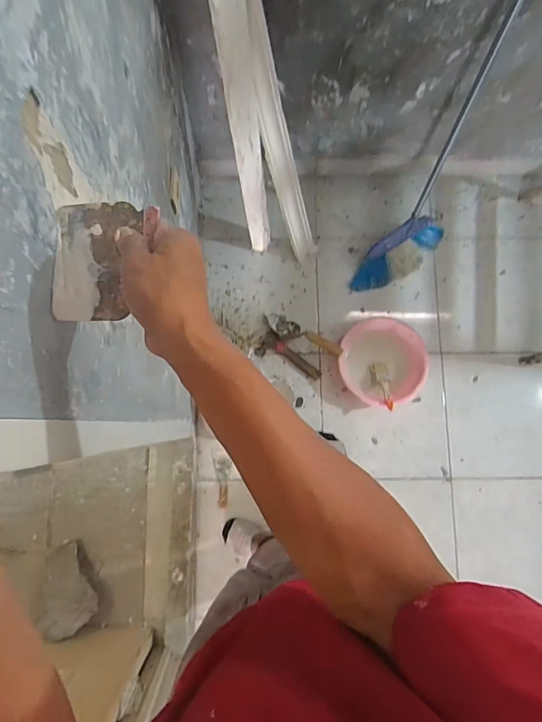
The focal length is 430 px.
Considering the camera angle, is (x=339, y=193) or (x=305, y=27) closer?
(x=305, y=27)

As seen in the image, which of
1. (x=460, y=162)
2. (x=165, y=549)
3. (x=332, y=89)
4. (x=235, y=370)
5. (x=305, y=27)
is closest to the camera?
(x=235, y=370)

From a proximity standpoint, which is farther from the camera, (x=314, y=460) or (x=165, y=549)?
(x=165, y=549)

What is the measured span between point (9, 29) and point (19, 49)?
0.014 m

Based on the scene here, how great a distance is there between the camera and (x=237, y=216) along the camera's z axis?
4.712ft

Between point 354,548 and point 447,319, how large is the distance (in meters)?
1.313

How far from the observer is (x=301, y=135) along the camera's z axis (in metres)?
1.266

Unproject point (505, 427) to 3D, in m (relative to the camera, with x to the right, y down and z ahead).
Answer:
(0.749, 0.212, 1.404)

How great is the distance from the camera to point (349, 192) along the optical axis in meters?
1.520

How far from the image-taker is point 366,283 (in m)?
1.467

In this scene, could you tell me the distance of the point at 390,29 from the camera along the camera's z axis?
3.064 feet

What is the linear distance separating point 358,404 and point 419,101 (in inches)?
34.98

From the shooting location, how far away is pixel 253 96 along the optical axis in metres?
0.933

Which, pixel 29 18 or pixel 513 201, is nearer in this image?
pixel 29 18

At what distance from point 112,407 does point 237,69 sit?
720 mm

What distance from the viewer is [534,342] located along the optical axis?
1480 millimetres

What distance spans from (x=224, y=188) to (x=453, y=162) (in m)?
0.769

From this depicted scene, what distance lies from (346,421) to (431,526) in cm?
42.4

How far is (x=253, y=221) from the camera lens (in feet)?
4.235

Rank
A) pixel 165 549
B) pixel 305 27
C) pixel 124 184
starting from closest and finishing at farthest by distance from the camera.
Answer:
pixel 124 184 < pixel 305 27 < pixel 165 549

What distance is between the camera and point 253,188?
3.842ft

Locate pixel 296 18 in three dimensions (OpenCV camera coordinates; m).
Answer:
(0.050, -0.717, 0.893)

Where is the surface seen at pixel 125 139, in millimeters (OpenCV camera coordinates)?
(-201, -304, 576)
